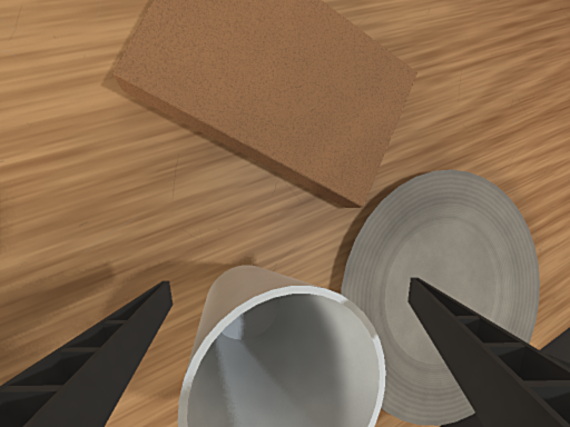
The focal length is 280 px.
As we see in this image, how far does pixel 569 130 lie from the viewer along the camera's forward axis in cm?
32.8

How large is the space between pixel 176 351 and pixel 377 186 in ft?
0.68

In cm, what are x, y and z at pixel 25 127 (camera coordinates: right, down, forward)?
(-16.0, -5.3, 17.3)

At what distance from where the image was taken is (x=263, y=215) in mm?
219

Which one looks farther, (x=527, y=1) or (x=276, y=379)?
(x=527, y=1)

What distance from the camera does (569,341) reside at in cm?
139.9

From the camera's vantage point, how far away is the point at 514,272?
28.8cm

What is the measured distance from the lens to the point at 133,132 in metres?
0.19

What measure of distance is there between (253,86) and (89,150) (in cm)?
11.5

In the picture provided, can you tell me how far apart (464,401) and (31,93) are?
42.3 centimetres

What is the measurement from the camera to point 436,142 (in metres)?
0.27

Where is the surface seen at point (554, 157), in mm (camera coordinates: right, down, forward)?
(308, -64, 321)

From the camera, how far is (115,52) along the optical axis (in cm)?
18.8

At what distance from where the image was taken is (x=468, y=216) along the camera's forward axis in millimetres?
272

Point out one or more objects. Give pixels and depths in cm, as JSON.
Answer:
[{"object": "cup", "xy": [281, 357], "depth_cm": 18.3}, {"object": "plate", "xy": [457, 258], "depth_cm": 27.3}]

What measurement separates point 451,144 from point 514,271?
0.15m

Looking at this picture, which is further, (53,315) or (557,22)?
(557,22)
